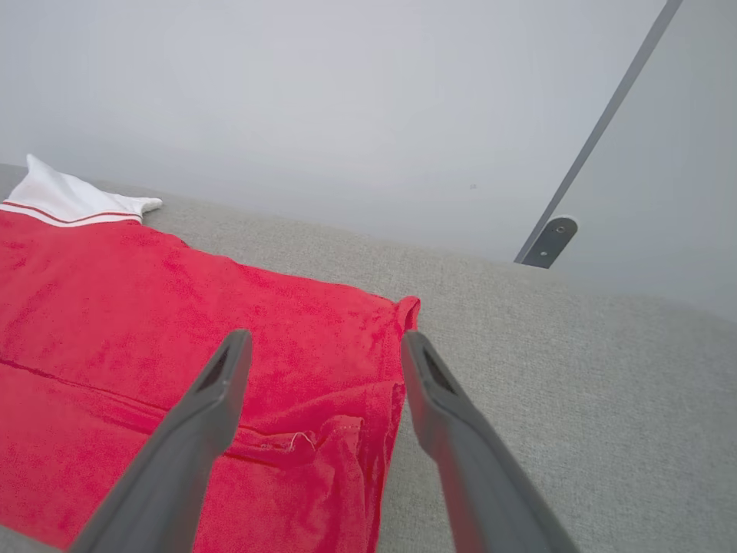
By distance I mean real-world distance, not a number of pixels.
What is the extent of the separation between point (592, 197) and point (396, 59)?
1.029ft

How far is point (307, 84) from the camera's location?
472 millimetres

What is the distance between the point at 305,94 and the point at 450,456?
0.498 metres

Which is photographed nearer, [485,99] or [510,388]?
[510,388]

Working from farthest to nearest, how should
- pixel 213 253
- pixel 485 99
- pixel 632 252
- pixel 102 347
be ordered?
pixel 632 252 → pixel 485 99 → pixel 213 253 → pixel 102 347

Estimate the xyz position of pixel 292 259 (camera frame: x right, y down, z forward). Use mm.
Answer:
(-69, -16, 341)

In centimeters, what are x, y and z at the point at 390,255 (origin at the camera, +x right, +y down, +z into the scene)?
(2.0, -2.0, 36.3)

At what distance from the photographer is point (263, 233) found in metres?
0.360

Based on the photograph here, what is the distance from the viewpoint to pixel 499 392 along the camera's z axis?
28.2 cm

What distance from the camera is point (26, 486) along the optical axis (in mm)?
189

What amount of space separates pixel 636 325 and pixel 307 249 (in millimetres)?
294

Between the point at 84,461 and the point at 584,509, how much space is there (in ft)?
0.983

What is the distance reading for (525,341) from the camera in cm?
32.0

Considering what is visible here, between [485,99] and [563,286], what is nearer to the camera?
[563,286]

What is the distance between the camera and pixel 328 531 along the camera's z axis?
19.6 cm

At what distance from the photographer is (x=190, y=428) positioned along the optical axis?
0.239 feet

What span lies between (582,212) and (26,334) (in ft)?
2.080

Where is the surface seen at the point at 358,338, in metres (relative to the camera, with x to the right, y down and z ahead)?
(-0.008, 0.046, 0.285)

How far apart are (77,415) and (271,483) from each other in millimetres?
131

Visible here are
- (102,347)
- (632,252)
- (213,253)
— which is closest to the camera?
(102,347)

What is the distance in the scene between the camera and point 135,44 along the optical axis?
0.433 metres

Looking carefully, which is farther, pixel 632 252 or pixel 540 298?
pixel 632 252

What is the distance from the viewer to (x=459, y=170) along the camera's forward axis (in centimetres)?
53.7
